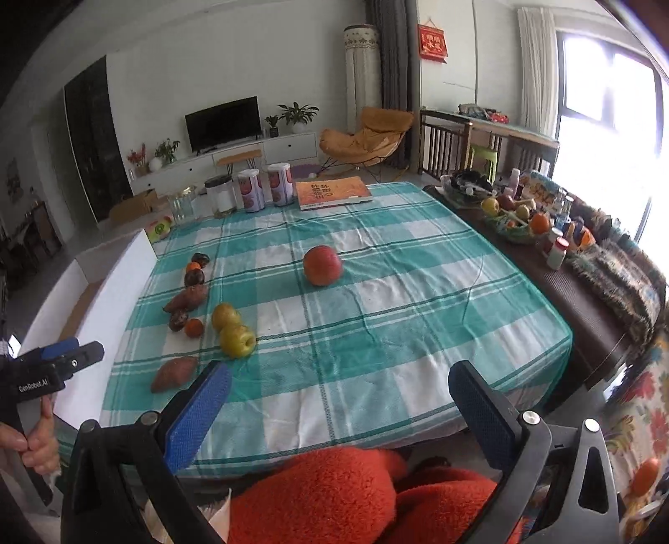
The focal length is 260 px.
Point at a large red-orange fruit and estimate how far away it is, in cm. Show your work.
Location: (321, 263)
Opposite edges: (312, 247), (331, 284)
Apparent size = √((331 − 312)² + (284 − 247)²) = 42 px
Actual size ≈ 6.8 cm
Distance from the camera = focal length × actual size ÷ apparent size = 260 × 6.8 ÷ 42 = 42.1 cm
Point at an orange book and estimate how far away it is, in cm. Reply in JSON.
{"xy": [349, 189], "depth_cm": 71.8}
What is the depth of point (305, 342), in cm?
36.7
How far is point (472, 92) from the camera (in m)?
1.903
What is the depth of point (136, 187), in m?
2.252
